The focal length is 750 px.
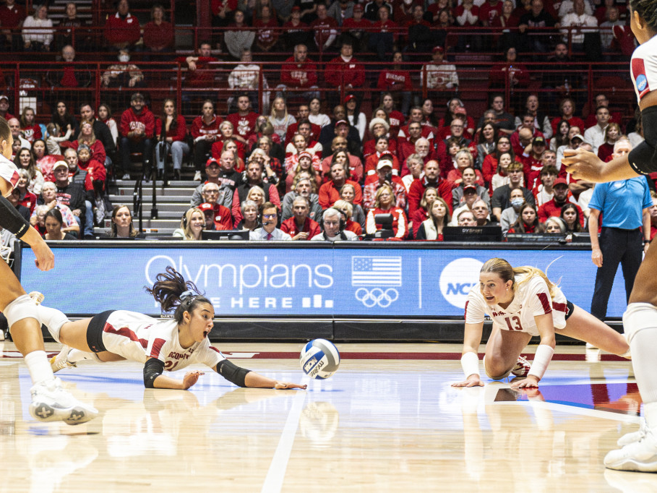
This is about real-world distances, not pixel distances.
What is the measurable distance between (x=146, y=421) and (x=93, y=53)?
14217mm

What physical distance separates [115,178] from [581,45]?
411 inches

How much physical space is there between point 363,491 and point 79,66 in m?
15.8

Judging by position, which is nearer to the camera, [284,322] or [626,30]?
[284,322]

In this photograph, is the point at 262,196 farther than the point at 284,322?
Yes

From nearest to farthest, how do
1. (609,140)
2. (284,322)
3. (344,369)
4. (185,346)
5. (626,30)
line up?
(185,346)
(344,369)
(284,322)
(609,140)
(626,30)

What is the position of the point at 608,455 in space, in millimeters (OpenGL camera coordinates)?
(1172, -877, -3174)

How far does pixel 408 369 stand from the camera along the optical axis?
21.7ft

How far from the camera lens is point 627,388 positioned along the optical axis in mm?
5519

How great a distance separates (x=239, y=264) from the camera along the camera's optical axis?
895 cm

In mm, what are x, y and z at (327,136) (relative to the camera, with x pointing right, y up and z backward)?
(-28, 2050, -14032)

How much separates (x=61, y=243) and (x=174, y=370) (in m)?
3.92

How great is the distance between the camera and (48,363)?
397cm

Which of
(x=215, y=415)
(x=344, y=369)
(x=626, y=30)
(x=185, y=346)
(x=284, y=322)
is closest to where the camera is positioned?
(x=215, y=415)

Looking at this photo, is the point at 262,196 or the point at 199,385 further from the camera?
the point at 262,196

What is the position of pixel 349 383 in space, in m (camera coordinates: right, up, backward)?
(0.16, -1.04, -5.75)

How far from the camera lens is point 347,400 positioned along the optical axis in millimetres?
4939

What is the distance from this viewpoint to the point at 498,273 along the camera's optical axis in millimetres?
5378

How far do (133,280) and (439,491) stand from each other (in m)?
6.75

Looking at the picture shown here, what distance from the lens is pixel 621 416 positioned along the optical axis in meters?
4.36

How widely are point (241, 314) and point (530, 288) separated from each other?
424 centimetres

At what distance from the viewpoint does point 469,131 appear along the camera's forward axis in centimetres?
1439

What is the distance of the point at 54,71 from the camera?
619 inches
